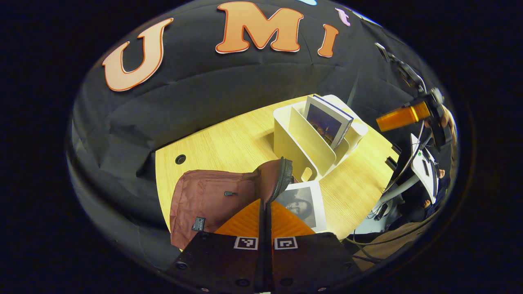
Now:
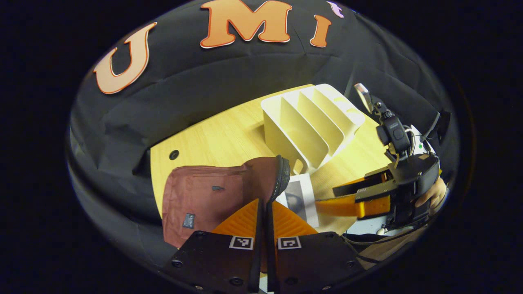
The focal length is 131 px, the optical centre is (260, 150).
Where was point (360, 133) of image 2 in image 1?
[363, 143]
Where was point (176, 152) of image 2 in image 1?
[183, 156]
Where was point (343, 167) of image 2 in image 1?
[347, 175]
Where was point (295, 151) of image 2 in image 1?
[305, 158]
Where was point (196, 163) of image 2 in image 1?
[206, 168]
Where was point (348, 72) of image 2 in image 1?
[351, 82]
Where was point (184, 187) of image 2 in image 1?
[196, 191]
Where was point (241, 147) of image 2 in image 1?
[250, 154]
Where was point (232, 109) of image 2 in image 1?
[240, 116]
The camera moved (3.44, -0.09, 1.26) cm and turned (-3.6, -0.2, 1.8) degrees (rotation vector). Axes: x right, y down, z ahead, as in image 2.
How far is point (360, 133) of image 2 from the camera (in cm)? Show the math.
Match in image 1: (363, 143)
Lens distortion: too large to triangulate
Depth by eye ≈ 51.9 cm
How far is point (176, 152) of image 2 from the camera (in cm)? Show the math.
Match in image 1: (183, 156)
Lens distortion: too large to triangulate
Depth by eye ≈ 49.6 cm
